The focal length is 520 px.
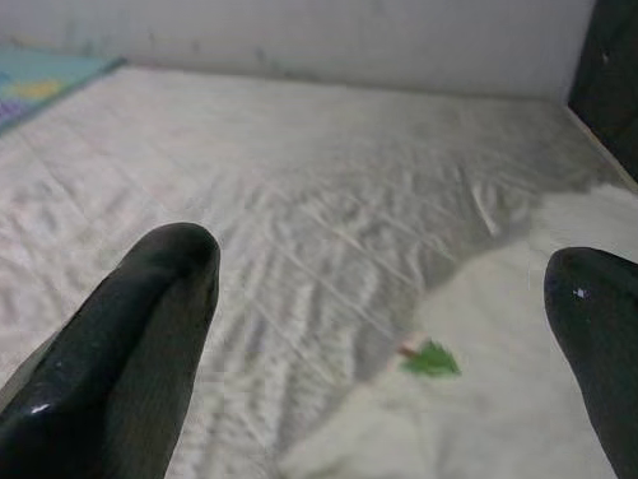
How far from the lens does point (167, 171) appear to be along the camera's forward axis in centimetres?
89.6

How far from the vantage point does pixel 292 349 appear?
0.561 metres

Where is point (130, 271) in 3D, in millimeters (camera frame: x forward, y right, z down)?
(80, -28, 5)

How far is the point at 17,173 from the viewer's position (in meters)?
0.875

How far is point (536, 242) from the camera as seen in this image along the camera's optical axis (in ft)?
1.588

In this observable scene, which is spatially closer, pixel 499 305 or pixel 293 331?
pixel 499 305

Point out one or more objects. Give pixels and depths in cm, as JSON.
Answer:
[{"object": "green scrap", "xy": [429, 359], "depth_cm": 37.9}]

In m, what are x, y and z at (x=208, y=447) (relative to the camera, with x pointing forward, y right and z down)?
(0.463, -0.095, 0.180)

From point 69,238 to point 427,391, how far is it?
1.844 feet

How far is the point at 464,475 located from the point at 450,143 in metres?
0.823

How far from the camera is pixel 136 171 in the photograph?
89.3 cm

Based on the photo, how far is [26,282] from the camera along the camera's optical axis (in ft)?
2.120

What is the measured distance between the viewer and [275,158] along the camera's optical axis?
3.126 feet

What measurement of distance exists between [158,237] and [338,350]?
0.483m

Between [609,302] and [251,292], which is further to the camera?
[251,292]

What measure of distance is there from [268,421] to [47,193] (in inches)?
21.96

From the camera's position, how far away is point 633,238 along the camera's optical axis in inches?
18.57

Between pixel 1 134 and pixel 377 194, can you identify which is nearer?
pixel 377 194
